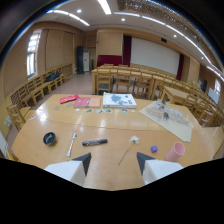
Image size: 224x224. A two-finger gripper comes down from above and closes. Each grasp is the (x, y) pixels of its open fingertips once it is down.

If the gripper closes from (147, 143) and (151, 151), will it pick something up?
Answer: No

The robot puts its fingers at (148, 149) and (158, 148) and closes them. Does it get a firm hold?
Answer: Yes

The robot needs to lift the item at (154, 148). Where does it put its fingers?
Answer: [[152, 144], [154, 155]]

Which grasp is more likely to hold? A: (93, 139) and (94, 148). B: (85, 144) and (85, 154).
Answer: A

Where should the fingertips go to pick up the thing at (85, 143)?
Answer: [[93, 138], [94, 148]]

